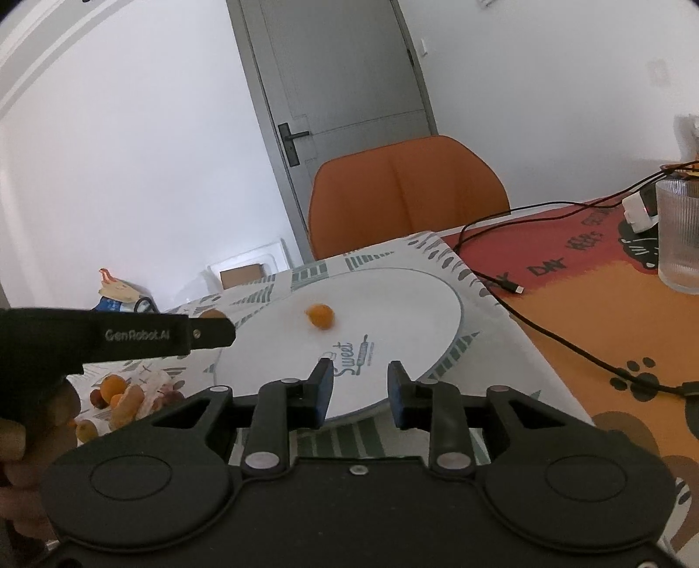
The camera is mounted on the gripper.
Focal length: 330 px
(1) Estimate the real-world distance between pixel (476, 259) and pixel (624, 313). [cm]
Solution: 21.5 centimetres
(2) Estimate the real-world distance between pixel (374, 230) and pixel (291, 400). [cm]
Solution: 68.9 centimetres
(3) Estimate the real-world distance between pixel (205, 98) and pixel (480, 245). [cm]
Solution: 168.3 centimetres
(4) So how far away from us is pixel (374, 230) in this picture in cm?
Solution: 75.7 centimetres
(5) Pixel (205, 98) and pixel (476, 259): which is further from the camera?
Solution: pixel (205, 98)
